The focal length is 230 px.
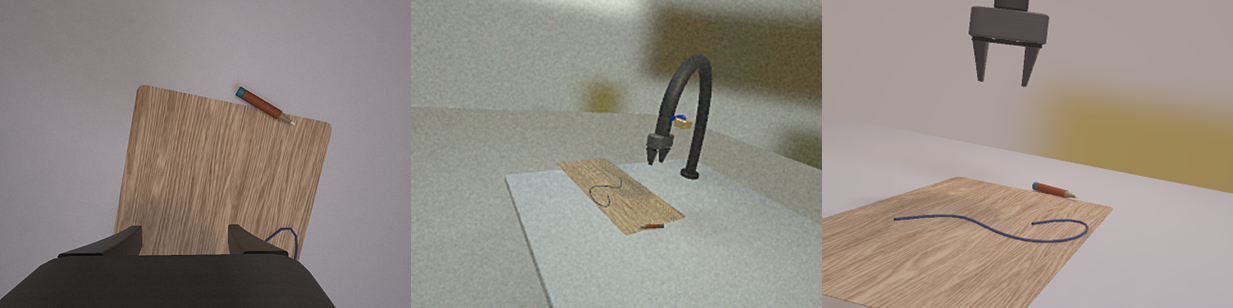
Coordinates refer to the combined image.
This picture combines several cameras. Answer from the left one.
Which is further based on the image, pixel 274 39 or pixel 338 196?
pixel 338 196

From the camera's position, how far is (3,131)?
0.985 feet

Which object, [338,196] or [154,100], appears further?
[338,196]

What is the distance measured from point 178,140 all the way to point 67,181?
0.512 ft

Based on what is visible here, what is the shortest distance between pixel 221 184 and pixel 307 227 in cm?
13.8

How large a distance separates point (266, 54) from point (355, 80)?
124 mm

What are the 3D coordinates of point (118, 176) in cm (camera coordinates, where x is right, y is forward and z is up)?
(-11.6, 31.2, -3.0)

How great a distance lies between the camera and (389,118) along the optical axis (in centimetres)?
31.5

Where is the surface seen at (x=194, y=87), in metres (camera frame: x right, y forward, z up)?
(-0.014, 0.302, 0.086)

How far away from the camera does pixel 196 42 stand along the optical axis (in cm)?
29.6

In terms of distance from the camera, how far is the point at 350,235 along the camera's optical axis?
1.091 feet

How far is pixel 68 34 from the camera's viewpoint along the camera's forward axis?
0.290 meters

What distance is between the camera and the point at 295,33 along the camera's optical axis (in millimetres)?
299

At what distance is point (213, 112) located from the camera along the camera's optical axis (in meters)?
0.305

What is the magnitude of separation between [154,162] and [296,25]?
25.4 centimetres

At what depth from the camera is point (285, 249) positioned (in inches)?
13.01
